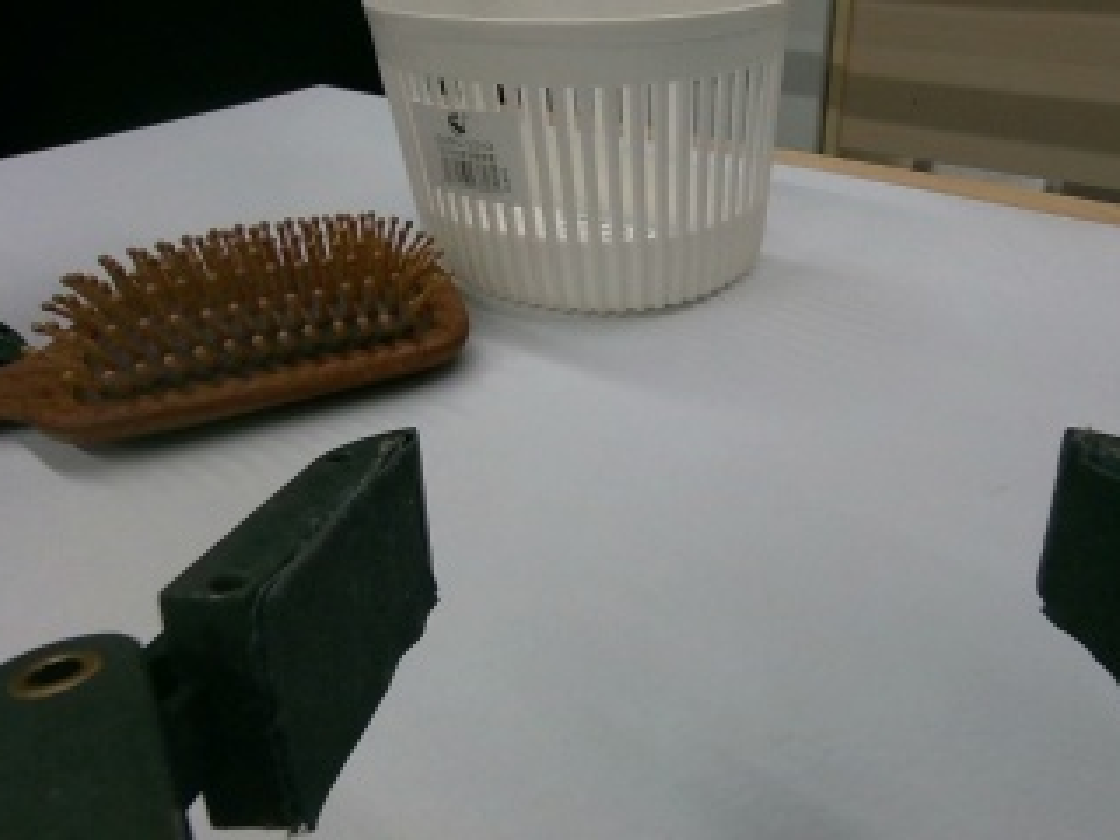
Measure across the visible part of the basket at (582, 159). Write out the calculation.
Physical span ~ 13.5 cm
Edges: (404, 157), (771, 157)
Span in the image = 771 - 404 = 367 px
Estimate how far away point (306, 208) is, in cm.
38.6
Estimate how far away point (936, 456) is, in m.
0.21
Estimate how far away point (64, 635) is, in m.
0.17
